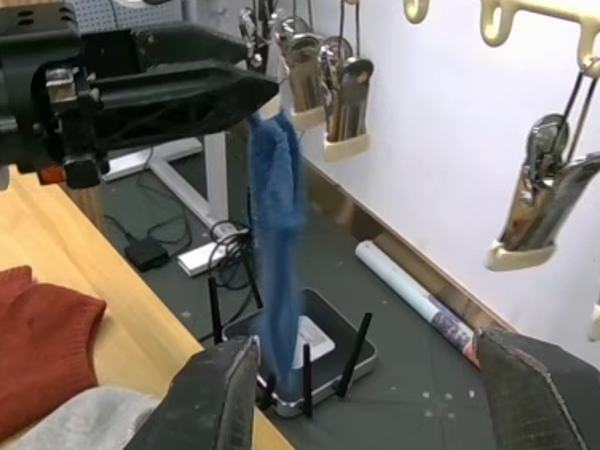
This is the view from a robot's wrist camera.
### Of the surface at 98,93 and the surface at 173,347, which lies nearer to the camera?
The surface at 98,93 is in front.

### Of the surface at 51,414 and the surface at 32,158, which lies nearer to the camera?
The surface at 32,158 is in front.

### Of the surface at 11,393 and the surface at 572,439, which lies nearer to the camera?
The surface at 572,439 is in front.

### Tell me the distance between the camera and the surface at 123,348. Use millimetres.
I'd estimate 437 mm.

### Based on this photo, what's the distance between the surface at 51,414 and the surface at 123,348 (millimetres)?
They're about 67 mm apart.

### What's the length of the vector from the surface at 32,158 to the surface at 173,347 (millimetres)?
Roughly 227 mm.

